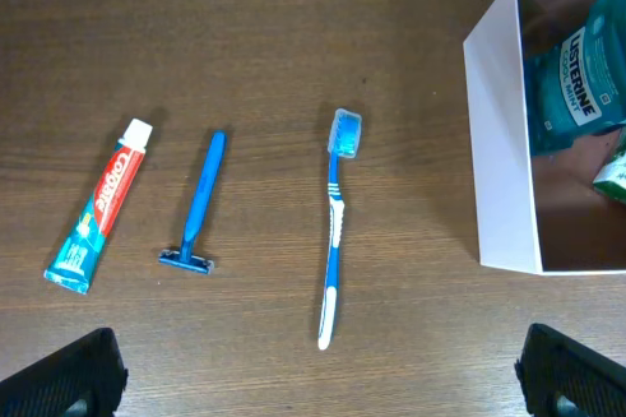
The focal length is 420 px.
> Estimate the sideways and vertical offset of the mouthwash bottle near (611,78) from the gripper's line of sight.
6.2 inches right, then 1.3 inches up
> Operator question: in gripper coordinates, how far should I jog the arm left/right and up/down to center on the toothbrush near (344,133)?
0.6 inches right, then 0.9 inches down
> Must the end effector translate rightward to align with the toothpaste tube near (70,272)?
no
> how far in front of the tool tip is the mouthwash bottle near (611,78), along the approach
6.4 inches
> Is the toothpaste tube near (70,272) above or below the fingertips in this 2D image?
above
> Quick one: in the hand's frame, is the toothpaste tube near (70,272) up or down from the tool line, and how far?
4.6 inches down
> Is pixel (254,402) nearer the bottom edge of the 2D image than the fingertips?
yes
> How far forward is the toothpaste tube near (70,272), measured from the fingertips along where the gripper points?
7.6 inches
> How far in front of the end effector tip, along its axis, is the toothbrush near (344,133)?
9.8 inches
